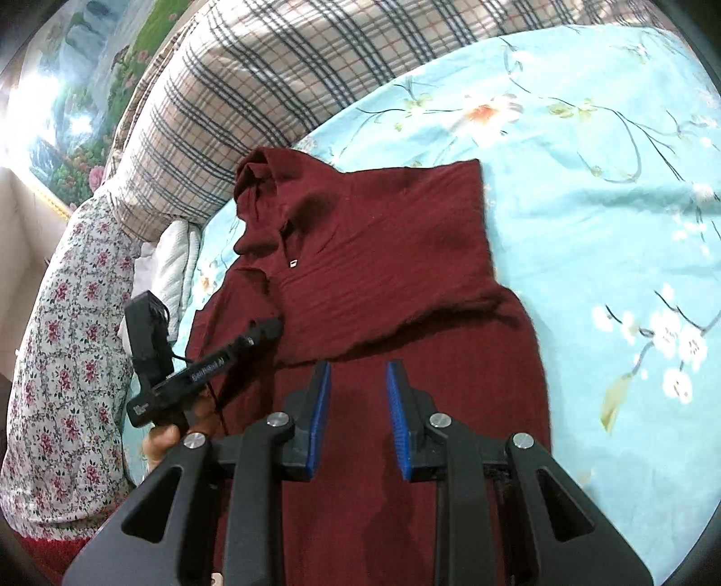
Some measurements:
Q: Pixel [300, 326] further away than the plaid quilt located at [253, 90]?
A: No.
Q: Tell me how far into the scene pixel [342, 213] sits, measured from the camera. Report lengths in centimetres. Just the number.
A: 33.0
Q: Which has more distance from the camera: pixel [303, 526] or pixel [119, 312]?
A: pixel [119, 312]
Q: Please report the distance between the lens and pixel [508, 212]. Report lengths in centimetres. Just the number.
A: 19.5
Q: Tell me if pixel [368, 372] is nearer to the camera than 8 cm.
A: No.
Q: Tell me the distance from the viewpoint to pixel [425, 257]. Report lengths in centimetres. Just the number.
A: 22.1
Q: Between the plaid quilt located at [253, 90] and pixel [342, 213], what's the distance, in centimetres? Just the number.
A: 30.4
